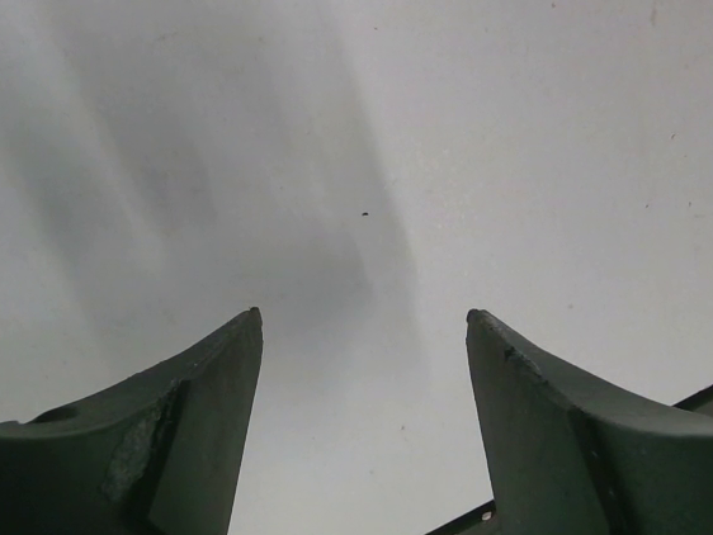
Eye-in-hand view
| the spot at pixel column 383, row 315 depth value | 20 cm |
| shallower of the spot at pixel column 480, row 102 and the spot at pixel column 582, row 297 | the spot at pixel column 480, row 102 |
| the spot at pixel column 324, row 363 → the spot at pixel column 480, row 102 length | 12 cm |
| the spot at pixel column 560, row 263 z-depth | 21 cm |
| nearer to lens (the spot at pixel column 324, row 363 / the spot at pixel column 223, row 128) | the spot at pixel column 223, row 128 |
